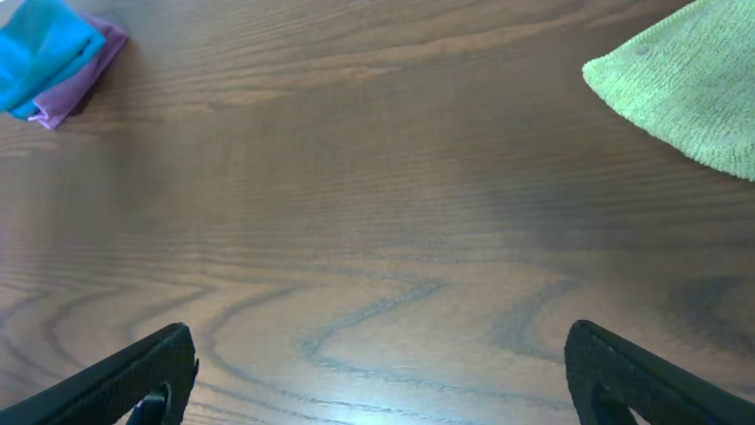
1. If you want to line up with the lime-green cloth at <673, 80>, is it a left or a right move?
right
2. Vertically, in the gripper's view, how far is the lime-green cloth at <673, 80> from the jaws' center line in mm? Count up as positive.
+48
